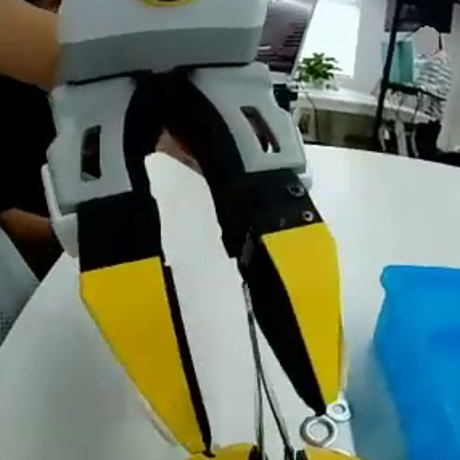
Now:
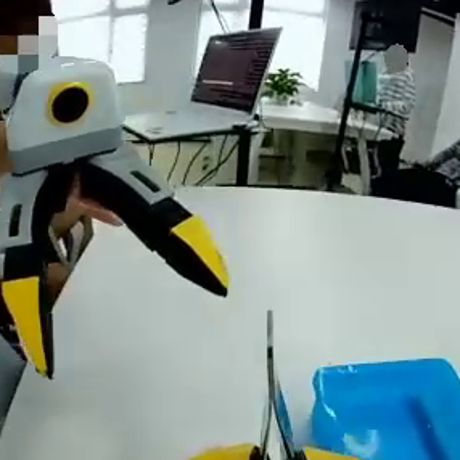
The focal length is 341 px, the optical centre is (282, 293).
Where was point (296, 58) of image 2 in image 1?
[330, 44]
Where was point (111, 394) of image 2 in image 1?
hidden
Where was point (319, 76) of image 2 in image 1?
[354, 62]
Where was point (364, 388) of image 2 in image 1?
[436, 300]
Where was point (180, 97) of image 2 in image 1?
hidden
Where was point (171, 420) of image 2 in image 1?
[205, 333]
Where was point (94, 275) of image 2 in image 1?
hidden
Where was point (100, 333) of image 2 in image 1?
hidden
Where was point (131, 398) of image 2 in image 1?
hidden
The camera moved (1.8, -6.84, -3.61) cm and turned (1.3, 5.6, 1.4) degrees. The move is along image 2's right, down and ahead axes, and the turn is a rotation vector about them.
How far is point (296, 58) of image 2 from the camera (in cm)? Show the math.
Match in image 1: (330, 44)
Lens distortion: too large to triangulate
Depth by eye ≈ 346.0 cm
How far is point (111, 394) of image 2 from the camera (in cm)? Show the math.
Match in image 1: hidden, so can't triangulate
Depth by eye ≈ 25.5 cm
